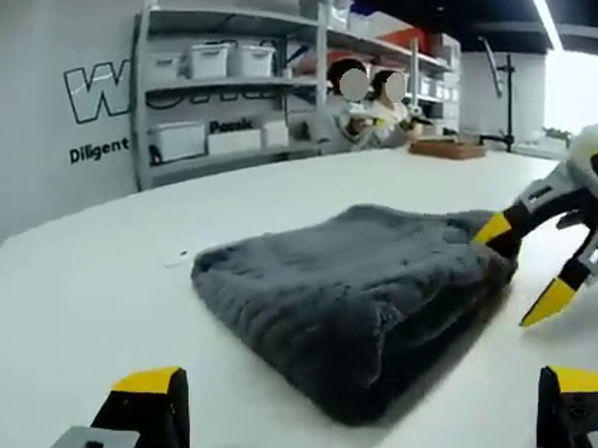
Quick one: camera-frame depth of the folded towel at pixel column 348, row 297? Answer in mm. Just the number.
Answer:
145
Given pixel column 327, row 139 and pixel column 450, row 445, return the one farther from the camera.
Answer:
pixel column 327, row 139
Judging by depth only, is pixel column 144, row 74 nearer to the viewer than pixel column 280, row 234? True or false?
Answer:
false
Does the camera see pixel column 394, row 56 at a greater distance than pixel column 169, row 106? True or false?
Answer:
true
